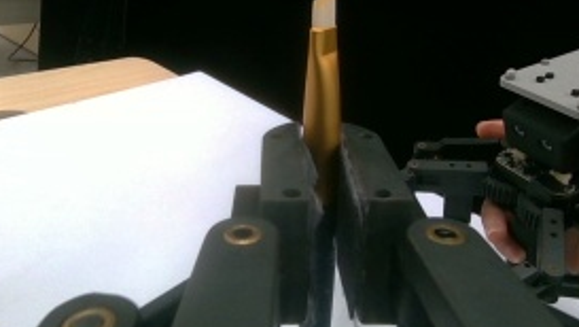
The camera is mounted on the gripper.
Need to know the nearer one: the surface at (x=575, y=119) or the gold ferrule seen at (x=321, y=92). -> The gold ferrule seen at (x=321, y=92).
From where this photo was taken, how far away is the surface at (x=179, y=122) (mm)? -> Looks like 469mm.
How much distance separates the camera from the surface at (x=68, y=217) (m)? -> Looks like 0.307m.
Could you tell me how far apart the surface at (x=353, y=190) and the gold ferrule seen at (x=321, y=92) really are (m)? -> It's about 0.022m.
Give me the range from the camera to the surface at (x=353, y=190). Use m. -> 0.083m.
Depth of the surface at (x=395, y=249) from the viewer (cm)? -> 7.7cm from the camera.
